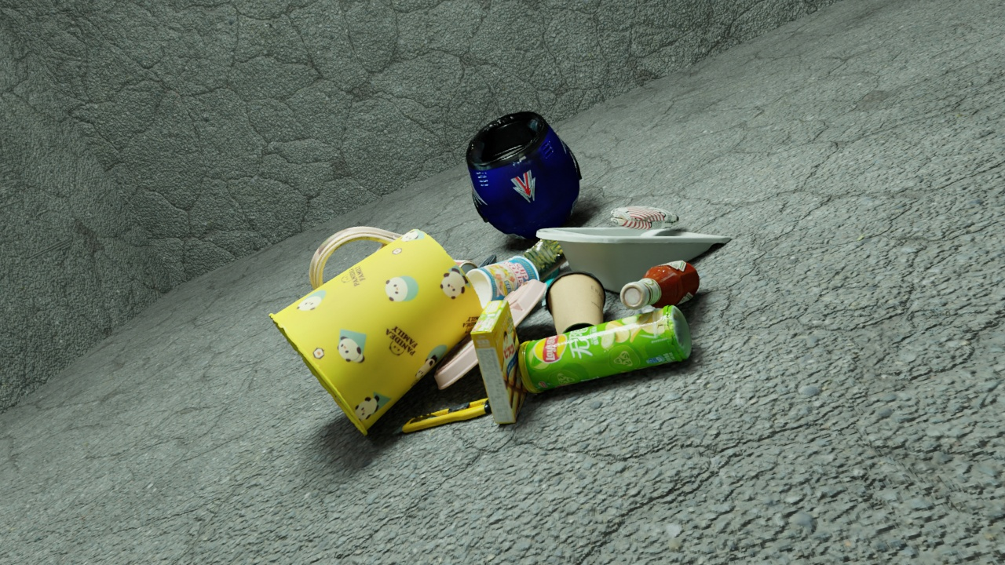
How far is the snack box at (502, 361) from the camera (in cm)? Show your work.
Edge pixels: (486, 305), (516, 421)
Actual span parallel to the image plane ≈ 15.7 cm
Apparent span = √((516 - 486)² + (421 - 305)²) = 120 px
Focal length ≈ 720 px
Distance = focal length · actual span / apparent span = 720 · 15.7 / 120 = 94.2 cm
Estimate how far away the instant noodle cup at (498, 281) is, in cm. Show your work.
Edge pixels: (475, 291), (532, 262)
Actual span parallel to the image plane ≈ 11.0 cm
Apparent span = √((532 - 475)² + (291 - 262)²) = 64 px
Distance = focal length · actual span / apparent span = 720 · 11.0 / 64 = 123.8 cm
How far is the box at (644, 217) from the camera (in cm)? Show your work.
Edge pixels: (610, 215), (678, 220)
Actual span parallel to the image plane ≈ 11.7 cm
Apparent span = √((678 - 610)² + (220 - 215)²) = 68 px
Distance = focal length · actual span / apparent span = 720 · 11.7 / 68 = 123.9 cm
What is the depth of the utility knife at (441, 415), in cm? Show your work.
Edge pixels: (401, 429), (489, 406)
Actual span parallel to the image plane ≈ 12.8 cm
Apparent span = √((489 - 401)² + (429 - 406)²) = 91 px
Distance = focal length · actual span / apparent span = 720 · 12.8 / 91 = 101.3 cm
